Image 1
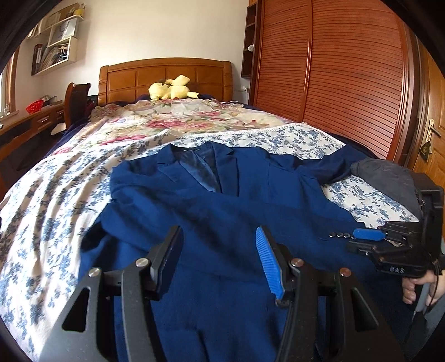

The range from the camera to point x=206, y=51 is 146.6 cm.
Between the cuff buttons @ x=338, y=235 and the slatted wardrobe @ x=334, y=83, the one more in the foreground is the cuff buttons.
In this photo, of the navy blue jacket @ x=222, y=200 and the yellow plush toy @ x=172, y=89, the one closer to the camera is the navy blue jacket.
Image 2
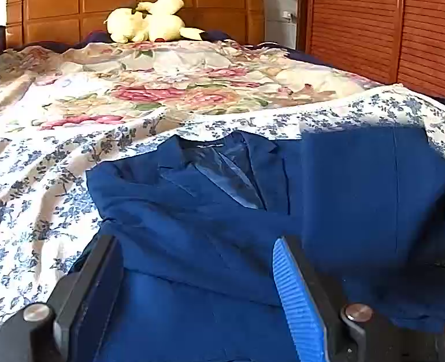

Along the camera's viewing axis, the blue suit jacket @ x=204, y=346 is 26.2 cm out.
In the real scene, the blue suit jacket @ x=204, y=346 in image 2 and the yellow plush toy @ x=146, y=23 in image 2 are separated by 164.2 cm, point to point.
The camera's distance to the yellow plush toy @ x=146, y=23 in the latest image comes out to 158.6 cm.
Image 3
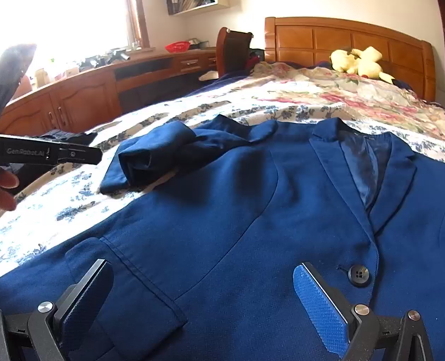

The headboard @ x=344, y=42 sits 120.7 cm from the camera.
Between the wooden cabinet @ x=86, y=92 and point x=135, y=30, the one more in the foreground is the wooden cabinet @ x=86, y=92.
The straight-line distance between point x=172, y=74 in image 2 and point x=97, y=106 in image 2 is 48.9 cm.
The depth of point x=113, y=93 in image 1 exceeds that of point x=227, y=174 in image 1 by 87.2 cm.
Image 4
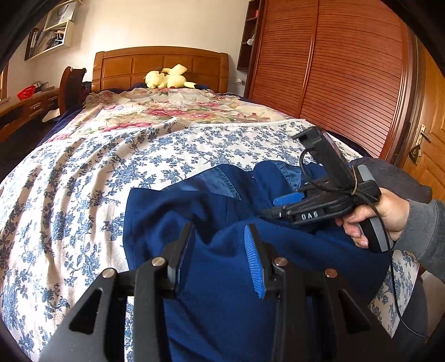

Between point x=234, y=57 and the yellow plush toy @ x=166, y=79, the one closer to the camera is the yellow plush toy @ x=166, y=79.
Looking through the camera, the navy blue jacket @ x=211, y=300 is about 13.2 cm away.
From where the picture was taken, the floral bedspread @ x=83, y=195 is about 23.4 cm away.
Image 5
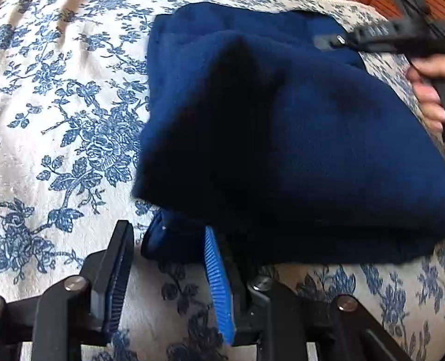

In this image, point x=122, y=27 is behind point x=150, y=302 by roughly 18.5 cm.
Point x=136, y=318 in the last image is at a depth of 9.8 cm.
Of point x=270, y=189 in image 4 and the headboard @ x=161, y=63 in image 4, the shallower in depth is point x=270, y=189 in image 4.
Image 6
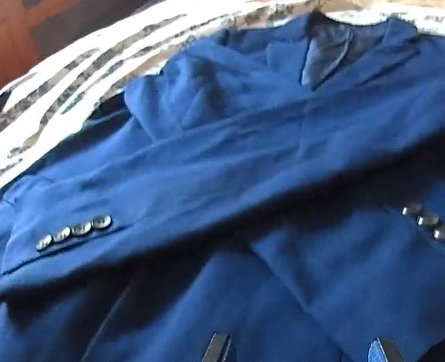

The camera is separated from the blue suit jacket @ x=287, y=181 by 24.2 cm.
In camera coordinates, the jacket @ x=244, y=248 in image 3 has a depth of 16.4 cm.
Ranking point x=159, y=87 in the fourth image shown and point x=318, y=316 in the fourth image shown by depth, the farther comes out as point x=159, y=87 in the fourth image shown.
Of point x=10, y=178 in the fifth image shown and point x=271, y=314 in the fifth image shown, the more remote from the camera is point x=10, y=178 in the fifth image shown.
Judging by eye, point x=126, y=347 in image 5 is 8.9 cm from the camera.
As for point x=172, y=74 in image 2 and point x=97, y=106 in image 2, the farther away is point x=172, y=74 in image 2.
